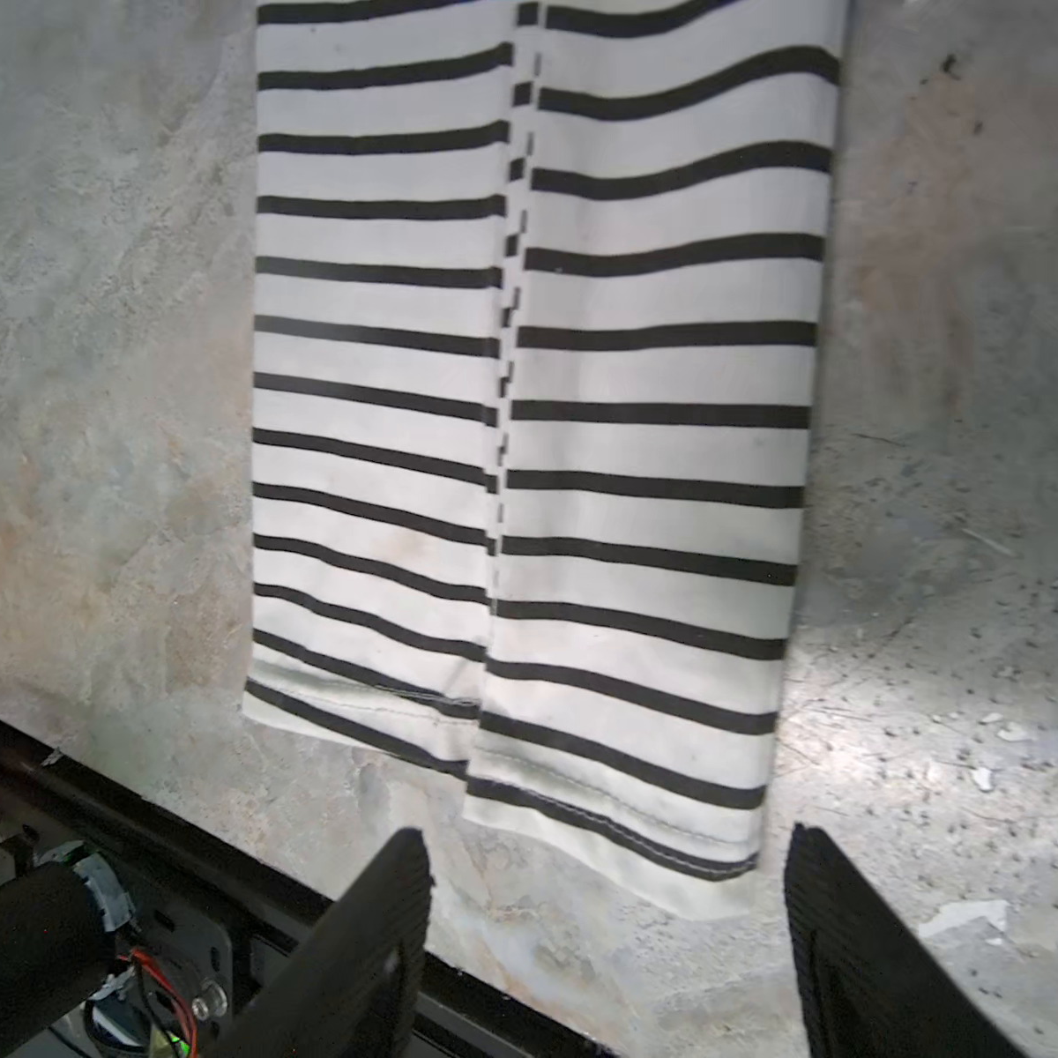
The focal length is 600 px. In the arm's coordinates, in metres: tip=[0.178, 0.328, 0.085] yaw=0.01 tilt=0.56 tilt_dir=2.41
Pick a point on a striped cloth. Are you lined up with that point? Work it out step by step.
Striped cloth: pixel (541, 182)
Going straight down, the gripper lands at: (715, 687)
Offset right in the picture ≈ -0.052 m
Offset up in the picture ≈ 0.134 m
Picture right, in the arm's axes = (cos(yaw), sin(yaw)) = (cos(0.01), sin(0.01)) = (1.000, 0.010)
Picture up, in the arm's axes = (-sin(yaw), cos(yaw)) = (-0.010, 1.000)
Move = offset right · picture right + offset up · picture up = -0.052 · (1.000, 0.010) + 0.134 · (-0.010, 1.000) = (-0.053, 0.133) m
New position = tip + move = (0.178, 0.328) + (-0.053, 0.133) = (0.125, 0.461) m
Length of the move = √((-0.053)² + 0.133²) = 0.143 m
Lined up (within 0.02 m)? 0.143 ≥ 0.02, so no
